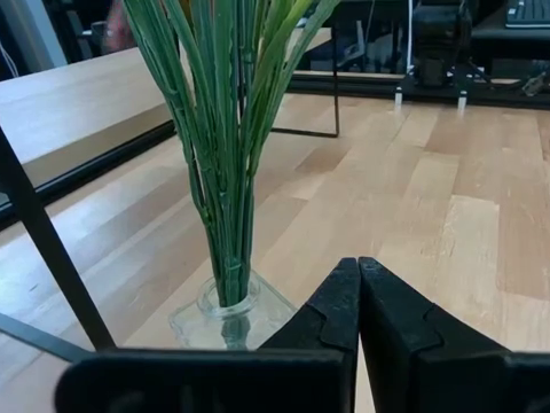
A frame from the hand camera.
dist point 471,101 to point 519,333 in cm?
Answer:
47.7 centimeters
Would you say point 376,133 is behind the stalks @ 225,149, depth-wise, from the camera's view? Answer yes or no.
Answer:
yes
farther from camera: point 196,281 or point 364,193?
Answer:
point 364,193
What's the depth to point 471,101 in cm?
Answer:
59.5 centimeters
